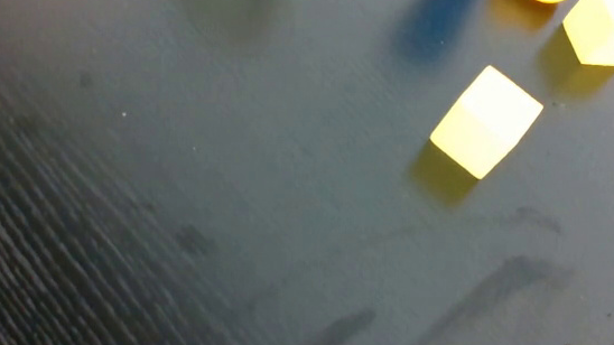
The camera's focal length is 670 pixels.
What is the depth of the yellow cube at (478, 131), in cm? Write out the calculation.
True span ≈ 5.1 cm
Opposite edges: (454, 162), (515, 85)
Span in pixels = √((515 − 454)² + (162 − 85)²) = 98 px
Distance = focal length × true span / span in pixels = 670 × 5.1 / 98 = 34.9 cm
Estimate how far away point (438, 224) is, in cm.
35.5
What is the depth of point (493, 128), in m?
0.338
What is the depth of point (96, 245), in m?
0.285
